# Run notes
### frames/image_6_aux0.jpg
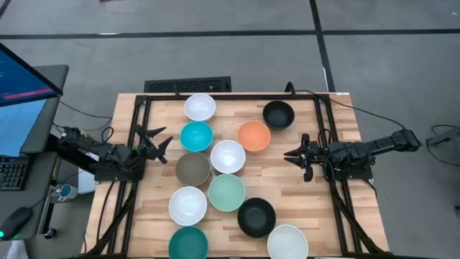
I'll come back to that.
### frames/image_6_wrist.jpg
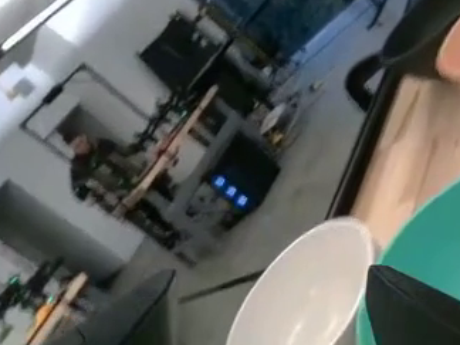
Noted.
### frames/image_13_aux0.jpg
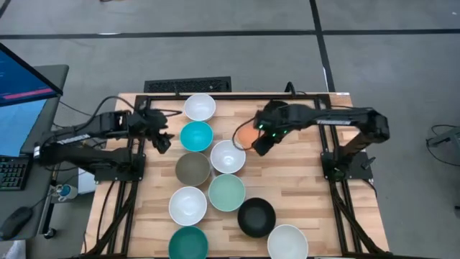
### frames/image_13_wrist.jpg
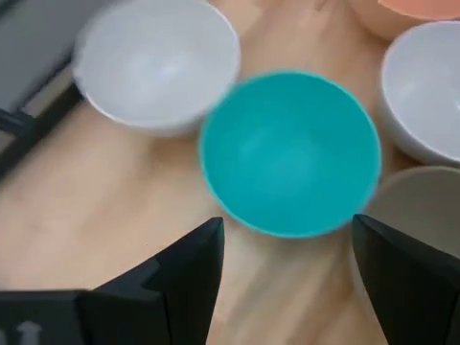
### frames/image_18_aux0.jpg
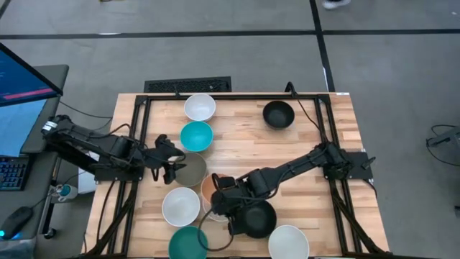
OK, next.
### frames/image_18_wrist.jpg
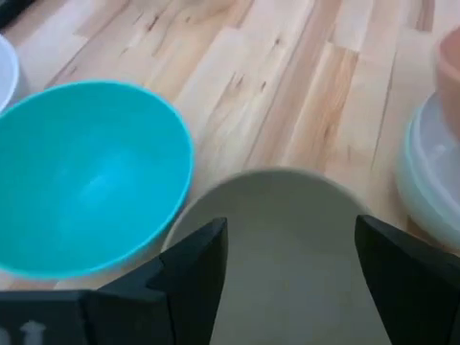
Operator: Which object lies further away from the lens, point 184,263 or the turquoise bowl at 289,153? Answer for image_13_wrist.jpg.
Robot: The turquoise bowl at 289,153, it's more distant.
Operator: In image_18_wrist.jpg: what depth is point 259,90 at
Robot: About 35 centimetres from the camera.
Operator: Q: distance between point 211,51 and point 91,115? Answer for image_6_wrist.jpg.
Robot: Just about 111 centimetres.
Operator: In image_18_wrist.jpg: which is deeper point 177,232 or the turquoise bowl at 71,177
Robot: Probably the turquoise bowl at 71,177.
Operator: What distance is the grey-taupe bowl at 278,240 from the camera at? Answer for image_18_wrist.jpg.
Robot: Its depth is about 25 centimetres.
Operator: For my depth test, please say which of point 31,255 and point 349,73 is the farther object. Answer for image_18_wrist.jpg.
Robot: That would be point 349,73.
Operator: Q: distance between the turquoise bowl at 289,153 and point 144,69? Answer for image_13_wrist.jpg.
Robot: It comes to 18 centimetres.
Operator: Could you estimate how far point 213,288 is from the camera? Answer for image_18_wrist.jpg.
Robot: About 9 centimetres.
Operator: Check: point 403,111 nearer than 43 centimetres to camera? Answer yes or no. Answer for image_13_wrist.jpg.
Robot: Yes
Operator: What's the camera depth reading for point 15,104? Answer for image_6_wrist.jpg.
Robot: Somewhere near 367 centimetres.
